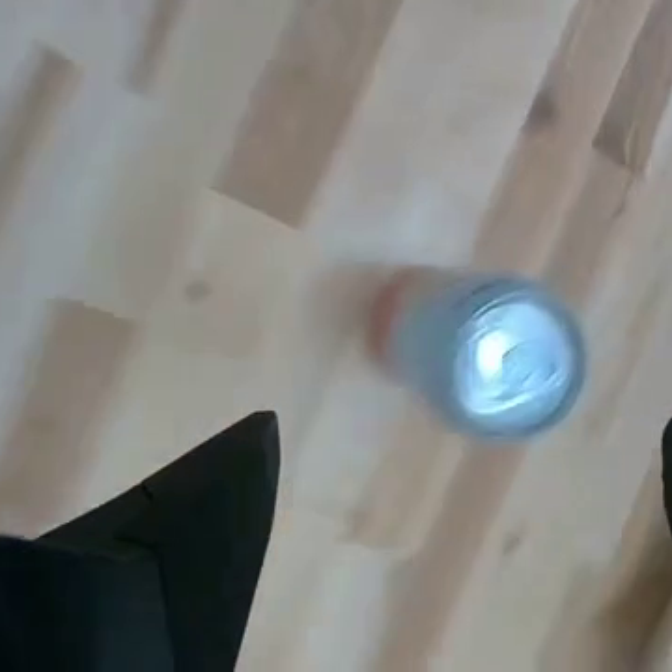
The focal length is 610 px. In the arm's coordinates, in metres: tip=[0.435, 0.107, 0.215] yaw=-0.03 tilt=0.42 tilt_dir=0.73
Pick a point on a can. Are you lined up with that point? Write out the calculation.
Can: at (476, 338)
Going straight down, the gripper lands at: (312, 342)
Offset right in the image ≈ 0.041 m
Offset up in the image ≈ 0.010 m
Image right, in the arm's axes = (cos(yaw), sin(yaw)) = (cos(-0.03), sin(-0.03)) = (1.000, -0.030)
Image up, in the arm's axes = (-sin(yaw), cos(yaw)) = (0.030, 1.000)
Move = offset right * image right + offset up * image up = 0.041 * (1.000, -0.030) + 0.010 * (0.030, 1.000) = (0.041, 0.009) m
Goal = tip + move = (0.435, 0.107) + (0.041, 0.009) = (0.476, 0.116) m
Distance to move = sqrt(0.041^2 + 0.009^2) = 0.042 m
Lined up (within 0.02 m)? 0.042 >= 0.02, so no
